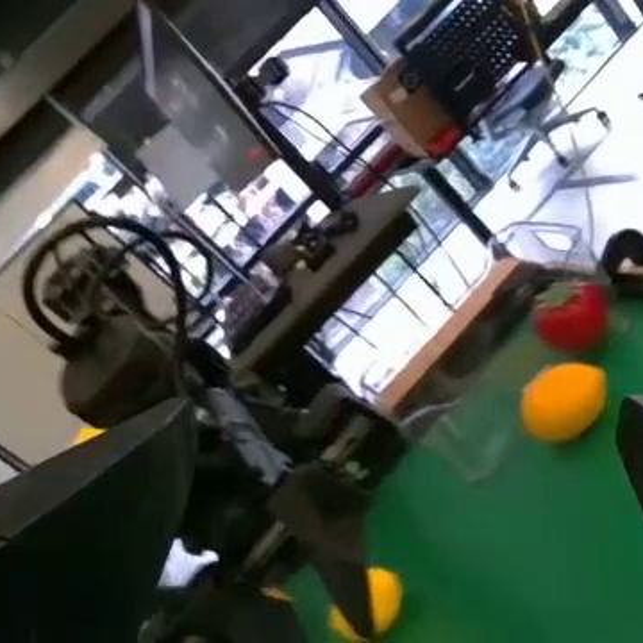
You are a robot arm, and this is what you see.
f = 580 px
1. Could you work out how far sideways the hand has to go to line up with the yellow plastic lemon seen at <563, 393>?
[A] 6 inches right [B] 6 inches left
[A] 6 inches right
2. How far back from the lens is the yellow plastic lemon seen at <563, 393>?
[A] 34 inches [B] 113 inches [C] 19 inches [D] 62 inches
[C] 19 inches
